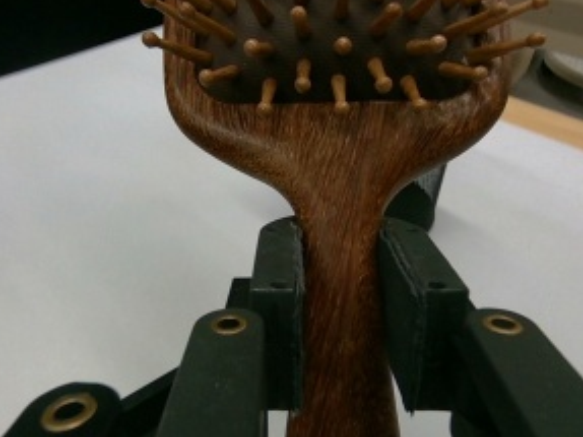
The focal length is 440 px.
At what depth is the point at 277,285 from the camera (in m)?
0.07

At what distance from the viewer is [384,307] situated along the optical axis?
84 millimetres

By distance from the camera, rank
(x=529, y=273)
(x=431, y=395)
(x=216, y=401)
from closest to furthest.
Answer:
(x=216, y=401) → (x=431, y=395) → (x=529, y=273)

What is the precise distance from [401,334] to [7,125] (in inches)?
17.29

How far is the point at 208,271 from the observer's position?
0.897 feet

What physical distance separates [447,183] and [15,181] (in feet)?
1.08

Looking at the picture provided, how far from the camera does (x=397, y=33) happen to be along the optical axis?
3.35 inches

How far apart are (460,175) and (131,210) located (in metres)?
0.25

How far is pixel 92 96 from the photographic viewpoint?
0.44 m

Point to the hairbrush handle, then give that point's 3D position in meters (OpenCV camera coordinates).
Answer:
(342,320), at (0.010, 0.019, 0.084)

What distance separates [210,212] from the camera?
314 mm

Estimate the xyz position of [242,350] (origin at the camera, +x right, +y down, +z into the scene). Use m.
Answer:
(-0.007, 0.018, 0.061)

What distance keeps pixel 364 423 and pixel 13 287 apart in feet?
0.84

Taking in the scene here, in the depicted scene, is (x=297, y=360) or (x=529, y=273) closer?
(x=297, y=360)

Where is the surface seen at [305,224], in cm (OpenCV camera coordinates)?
(0.3, 0.1, 8.7)

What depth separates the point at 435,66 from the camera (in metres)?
0.09

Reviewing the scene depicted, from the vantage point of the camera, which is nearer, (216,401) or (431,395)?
(216,401)

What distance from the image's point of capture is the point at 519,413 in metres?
0.05
